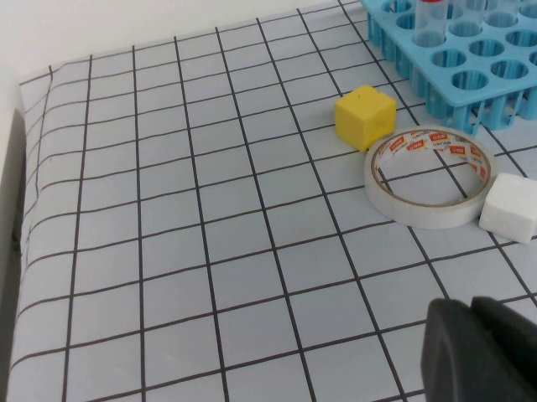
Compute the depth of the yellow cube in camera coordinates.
16.5 inches.
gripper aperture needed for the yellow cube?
2.2 inches.
